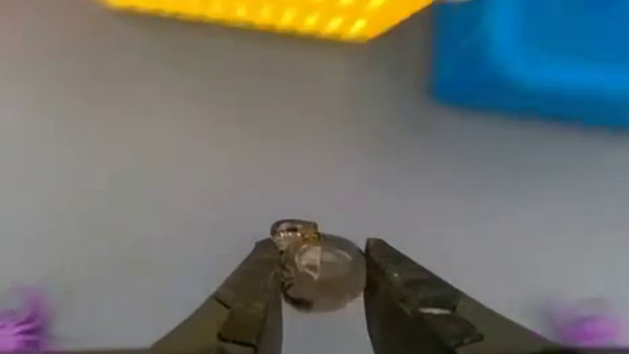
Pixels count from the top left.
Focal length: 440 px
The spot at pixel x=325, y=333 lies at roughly 13.6 centimeters from the camera.
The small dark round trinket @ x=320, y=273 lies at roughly 10.1 centimeters from the camera.
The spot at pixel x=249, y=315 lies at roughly 6.8 centimeters from the camera.
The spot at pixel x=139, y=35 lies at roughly 14.1 centimeters from the camera.
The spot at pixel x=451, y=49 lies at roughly 13.0 centimeters from the camera.
